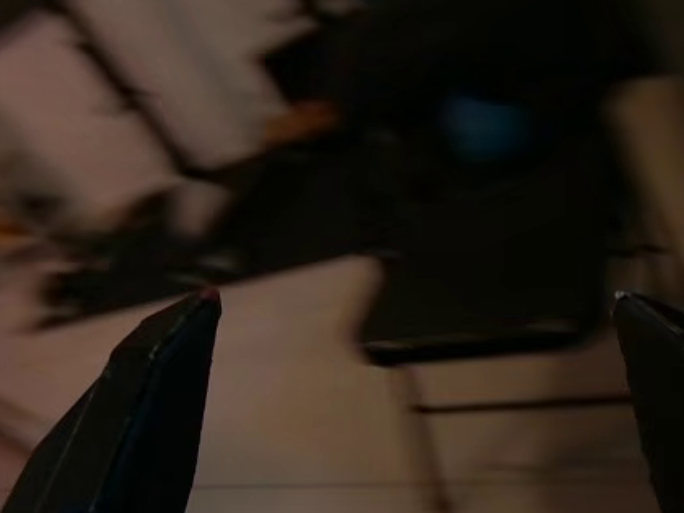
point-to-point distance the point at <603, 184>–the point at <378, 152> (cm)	32.7
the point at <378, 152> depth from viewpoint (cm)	93.6
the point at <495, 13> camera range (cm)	82.7
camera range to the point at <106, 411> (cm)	7.9
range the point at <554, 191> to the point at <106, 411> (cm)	97.9
